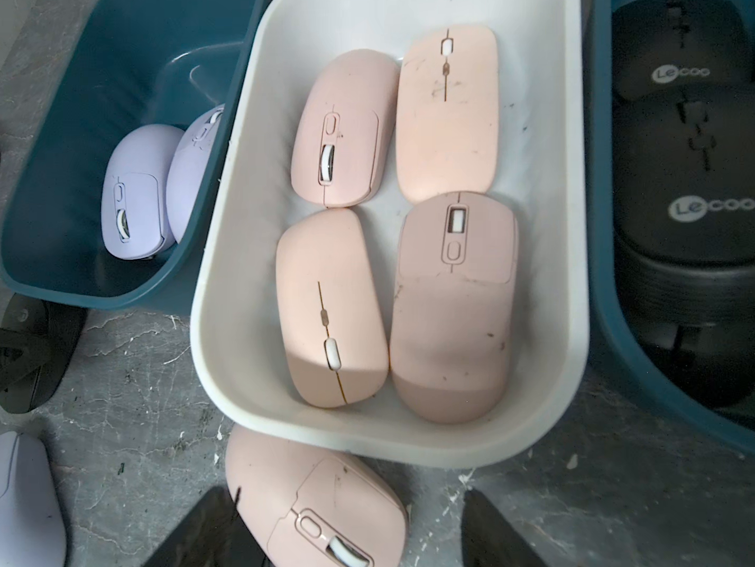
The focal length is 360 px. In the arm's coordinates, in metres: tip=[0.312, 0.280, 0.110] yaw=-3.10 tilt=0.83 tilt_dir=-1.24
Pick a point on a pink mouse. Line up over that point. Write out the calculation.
Pink mouse: pixel (320, 523)
Going straight down, the gripper lands at: (406, 469)
Offset right in the image ≈ -0.034 m
Offset up in the image ≈ -0.019 m
Image right, in the arm's axes = (cos(yaw), sin(yaw)) = (cos(-3.10), sin(-3.10)) = (-0.999, -0.042)
Image up, in the arm's axes = (-sin(yaw), cos(yaw)) = (0.042, -0.999)
Move = offset right × image right + offset up × image up = -0.034 × (-0.999, -0.042) + (-0.019) × (0.042, -0.999) = (0.033, 0.020) m
Target = tip + move = (0.312, 0.280) + (0.033, 0.020) = (0.345, 0.300) m
Length of the move = √(0.033² + 0.020²) = 0.039 m
Lined up already (within 0.02 m)? 0.039 ≥ 0.02, so no
